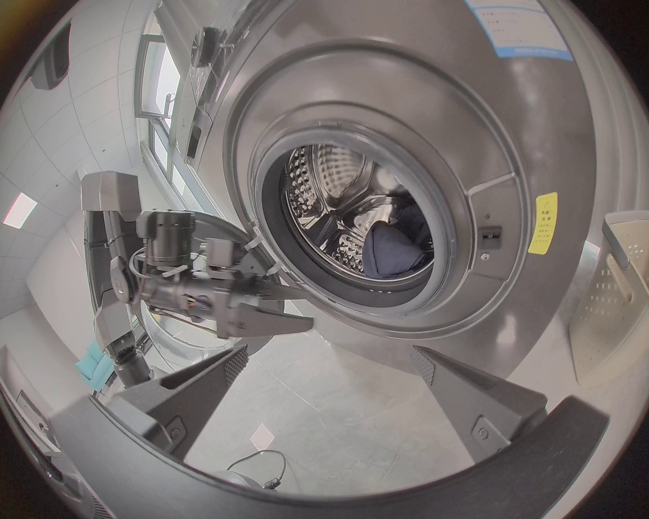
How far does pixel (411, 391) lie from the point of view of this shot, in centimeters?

Pixel (411, 391) sits about 38.7 cm away.

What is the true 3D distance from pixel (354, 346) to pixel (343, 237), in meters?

They're about 0.367 m apart.

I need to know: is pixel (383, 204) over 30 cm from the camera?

yes

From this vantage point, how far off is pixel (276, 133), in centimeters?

Looks like 17.2 cm.

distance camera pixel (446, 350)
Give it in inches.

Roughly 10.0 in.

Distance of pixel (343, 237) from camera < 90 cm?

yes

